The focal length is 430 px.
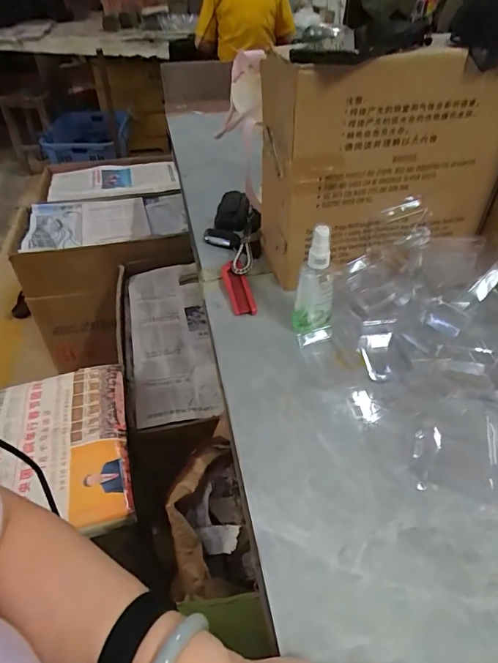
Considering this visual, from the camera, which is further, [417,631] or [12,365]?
[12,365]

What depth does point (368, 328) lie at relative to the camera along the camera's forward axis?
20.22 inches

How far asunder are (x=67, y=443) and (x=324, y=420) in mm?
496

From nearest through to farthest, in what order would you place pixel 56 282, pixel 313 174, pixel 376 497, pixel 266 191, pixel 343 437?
pixel 376 497, pixel 343 437, pixel 313 174, pixel 266 191, pixel 56 282

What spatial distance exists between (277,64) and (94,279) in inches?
38.71

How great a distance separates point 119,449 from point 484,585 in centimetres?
56.7

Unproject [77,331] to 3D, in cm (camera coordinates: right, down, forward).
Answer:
(-55.7, -0.1, 138.8)

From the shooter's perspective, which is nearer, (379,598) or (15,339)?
(379,598)

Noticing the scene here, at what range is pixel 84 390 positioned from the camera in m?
0.815

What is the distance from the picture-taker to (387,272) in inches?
22.06

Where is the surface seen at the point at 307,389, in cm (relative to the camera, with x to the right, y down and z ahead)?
(6.4, 6.3, 45.9)

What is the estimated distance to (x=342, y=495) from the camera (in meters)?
0.368

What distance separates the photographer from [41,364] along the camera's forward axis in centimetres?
165.1

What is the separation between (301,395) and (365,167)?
0.274 m

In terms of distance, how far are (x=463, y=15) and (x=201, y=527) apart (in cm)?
73.2

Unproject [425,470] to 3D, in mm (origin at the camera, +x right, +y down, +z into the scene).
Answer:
(160, 127, 387)

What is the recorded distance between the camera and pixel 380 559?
13.00 inches

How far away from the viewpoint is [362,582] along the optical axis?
0.319 meters

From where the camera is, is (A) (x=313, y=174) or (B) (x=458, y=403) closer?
(B) (x=458, y=403)

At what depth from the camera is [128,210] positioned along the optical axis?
1406 millimetres

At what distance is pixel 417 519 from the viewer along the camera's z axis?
355 mm

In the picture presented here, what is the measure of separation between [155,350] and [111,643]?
761 mm

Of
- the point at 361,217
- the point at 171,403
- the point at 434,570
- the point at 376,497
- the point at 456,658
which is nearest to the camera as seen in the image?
the point at 456,658
